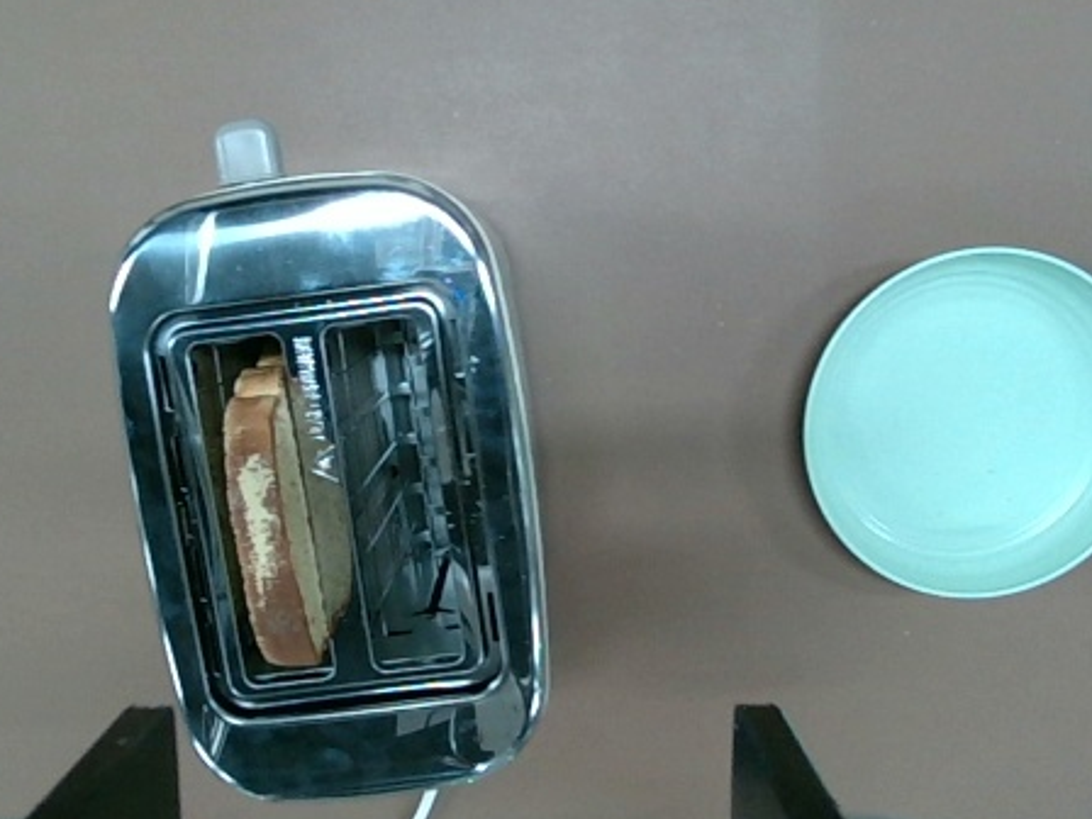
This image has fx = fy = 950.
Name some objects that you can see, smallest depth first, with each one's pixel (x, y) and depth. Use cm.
1. bread slice: [296, 591]; 32.3 cm
2. silver toaster: [381, 298]; 35.5 cm

